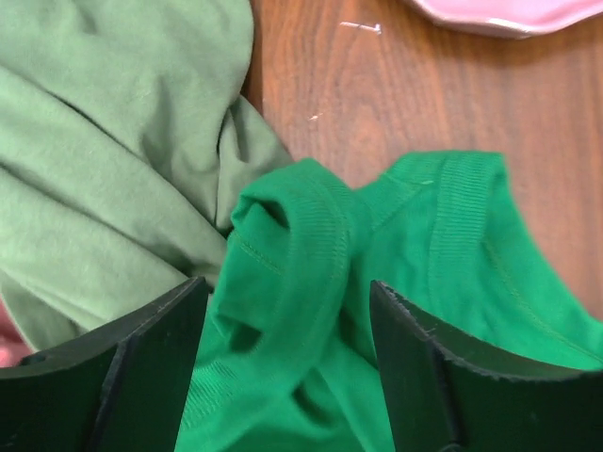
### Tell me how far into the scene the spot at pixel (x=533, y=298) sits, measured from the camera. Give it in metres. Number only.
0.171

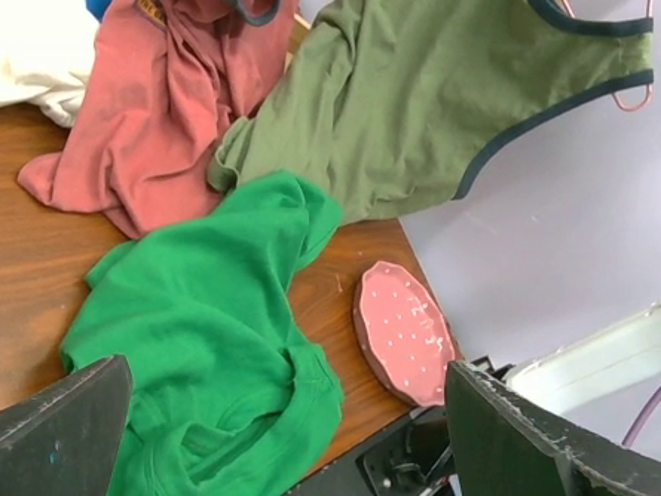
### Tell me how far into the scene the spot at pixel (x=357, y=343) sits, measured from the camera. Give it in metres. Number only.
0.679

